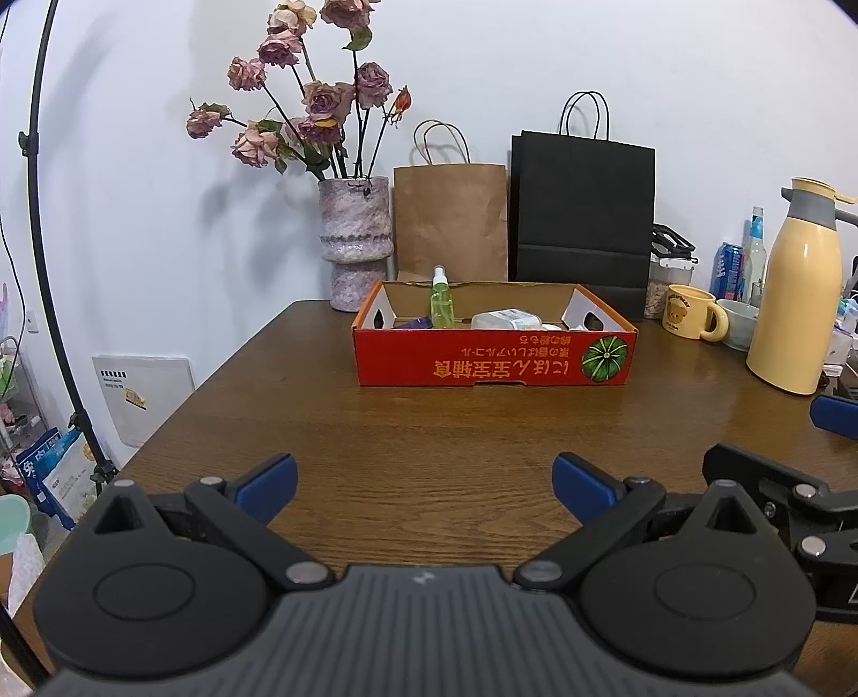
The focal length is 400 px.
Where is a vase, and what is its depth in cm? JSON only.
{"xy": [355, 236], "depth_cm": 64.5}
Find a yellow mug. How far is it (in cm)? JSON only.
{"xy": [689, 308], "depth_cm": 58.4}
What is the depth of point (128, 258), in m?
0.806
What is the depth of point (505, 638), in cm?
4.4
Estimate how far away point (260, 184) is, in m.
0.734
